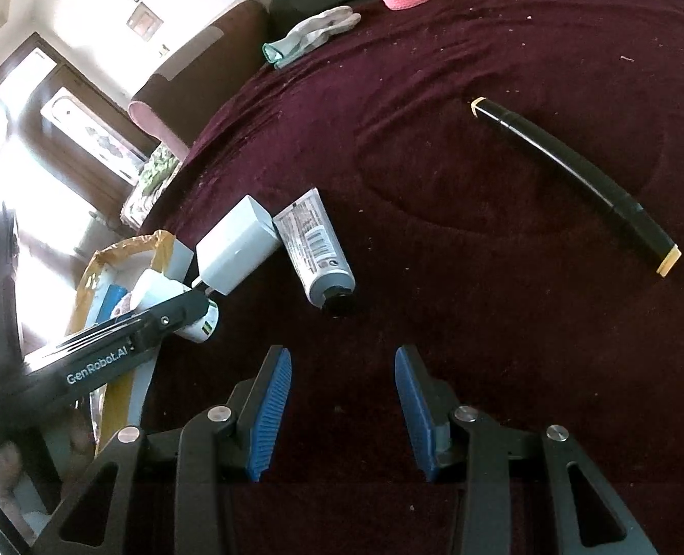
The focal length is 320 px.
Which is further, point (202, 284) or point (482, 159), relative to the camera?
point (202, 284)

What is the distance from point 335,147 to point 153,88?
3.954 ft

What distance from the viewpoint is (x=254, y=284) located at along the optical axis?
195 millimetres

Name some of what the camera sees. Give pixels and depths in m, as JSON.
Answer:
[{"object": "white charger", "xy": [237, 251], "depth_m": 0.185}, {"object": "black pen", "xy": [586, 169], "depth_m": 0.103}, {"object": "grey tube", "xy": [314, 251], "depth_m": 0.157}]

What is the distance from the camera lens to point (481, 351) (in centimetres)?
10.9

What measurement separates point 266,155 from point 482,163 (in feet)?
0.66

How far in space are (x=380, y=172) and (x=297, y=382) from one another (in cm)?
12.8

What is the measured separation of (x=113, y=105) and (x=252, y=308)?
126.38 inches

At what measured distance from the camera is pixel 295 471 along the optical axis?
0.12 meters

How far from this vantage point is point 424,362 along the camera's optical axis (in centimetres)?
11.9

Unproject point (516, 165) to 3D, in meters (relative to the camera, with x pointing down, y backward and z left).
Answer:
(-0.057, -0.135, -0.089)

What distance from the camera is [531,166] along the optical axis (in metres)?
0.13

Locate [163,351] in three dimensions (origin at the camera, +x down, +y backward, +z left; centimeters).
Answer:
(6.0, -21.8, 14.2)

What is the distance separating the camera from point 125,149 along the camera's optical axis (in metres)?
2.23

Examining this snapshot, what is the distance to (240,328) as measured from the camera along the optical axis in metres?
0.18

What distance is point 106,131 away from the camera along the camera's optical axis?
6.682 ft

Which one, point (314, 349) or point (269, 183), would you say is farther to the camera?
point (269, 183)

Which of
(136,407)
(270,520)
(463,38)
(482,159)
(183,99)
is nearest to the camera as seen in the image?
(270,520)
